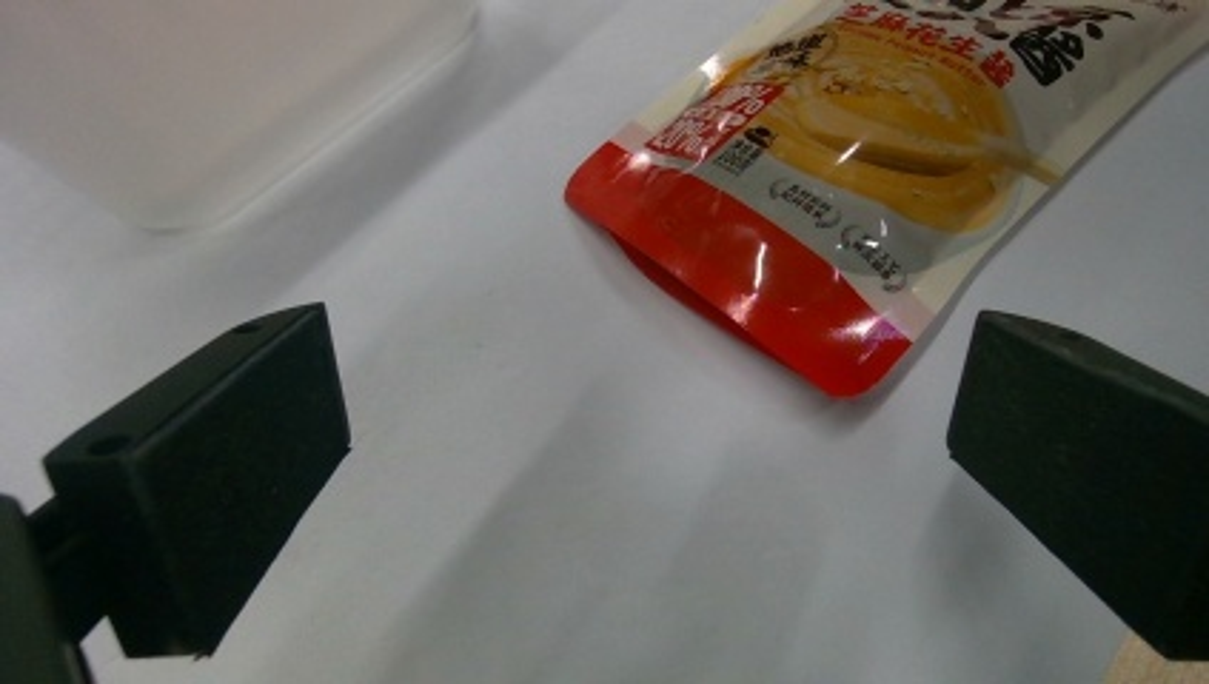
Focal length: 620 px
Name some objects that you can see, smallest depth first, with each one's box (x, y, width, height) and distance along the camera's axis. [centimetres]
1. red sauce packet: [565, 0, 644, 396]; 13.2 cm
2. white plastic container: [0, 0, 476, 228]; 14.9 cm

